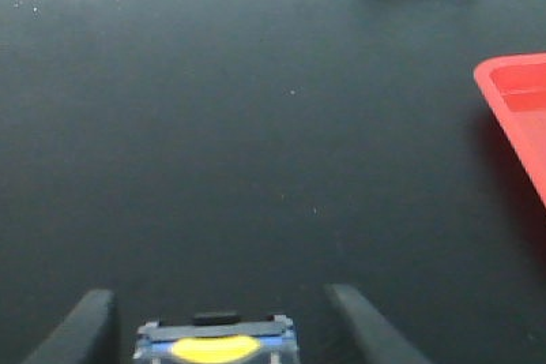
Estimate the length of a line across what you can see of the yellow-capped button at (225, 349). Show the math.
Actual size ≈ 1.5 cm
Endpoints: (172, 353), (258, 348)
Size in the image = √((258 − 172)² + (353 − 348)²) = 86 px
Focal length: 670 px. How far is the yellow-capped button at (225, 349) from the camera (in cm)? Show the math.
Distance from the camera = focal length × actual size ÷ size in the image = 670 × 1.5 ÷ 86 = 11.7 cm
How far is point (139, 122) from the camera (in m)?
0.697
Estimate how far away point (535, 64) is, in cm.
65.5
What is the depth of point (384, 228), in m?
0.536
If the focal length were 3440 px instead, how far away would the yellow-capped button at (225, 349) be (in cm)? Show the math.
Distance from the camera = focal length × actual size ÷ size in the image = 3440 × 1.5 ÷ 86 = 60.0 cm
